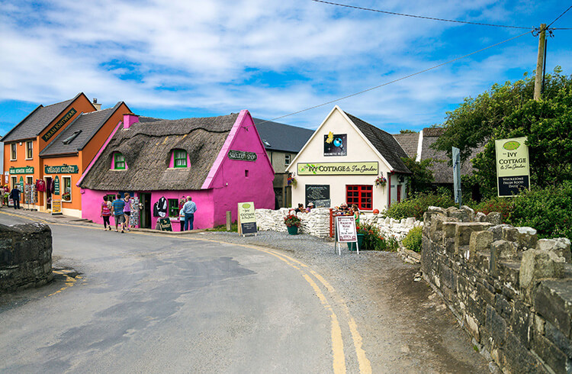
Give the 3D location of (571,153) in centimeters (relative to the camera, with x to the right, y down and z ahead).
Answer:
(1097, -127, 1458)

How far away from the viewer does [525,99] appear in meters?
18.7

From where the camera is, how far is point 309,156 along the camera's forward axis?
26.6 meters

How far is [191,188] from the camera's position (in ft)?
73.5

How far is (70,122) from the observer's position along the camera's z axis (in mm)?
34469

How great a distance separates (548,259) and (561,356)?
0.89 metres

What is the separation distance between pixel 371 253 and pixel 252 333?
745 centimetres

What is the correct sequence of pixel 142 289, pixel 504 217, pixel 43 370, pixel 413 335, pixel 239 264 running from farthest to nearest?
1. pixel 504 217
2. pixel 239 264
3. pixel 142 289
4. pixel 413 335
5. pixel 43 370

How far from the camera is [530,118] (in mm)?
15906

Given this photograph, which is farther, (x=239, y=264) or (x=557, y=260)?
(x=239, y=264)

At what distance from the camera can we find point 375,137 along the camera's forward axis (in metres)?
27.2

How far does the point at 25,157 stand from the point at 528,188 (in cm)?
3889

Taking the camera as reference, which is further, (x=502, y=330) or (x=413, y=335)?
(x=413, y=335)

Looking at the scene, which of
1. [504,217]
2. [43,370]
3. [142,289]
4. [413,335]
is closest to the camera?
[43,370]

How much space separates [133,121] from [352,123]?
17.5 metres

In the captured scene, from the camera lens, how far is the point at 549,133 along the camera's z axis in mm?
15055

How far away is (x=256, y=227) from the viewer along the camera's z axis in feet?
62.5

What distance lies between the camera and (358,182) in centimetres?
2498

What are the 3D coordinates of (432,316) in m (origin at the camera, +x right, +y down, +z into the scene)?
(2.44, 2.15, 6.32)

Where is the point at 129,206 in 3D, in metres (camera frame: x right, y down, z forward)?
(-8.61, 1.07, 20.86)

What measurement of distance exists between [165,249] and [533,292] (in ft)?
42.7

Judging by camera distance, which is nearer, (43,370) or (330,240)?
(43,370)

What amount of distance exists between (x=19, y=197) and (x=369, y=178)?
3167cm
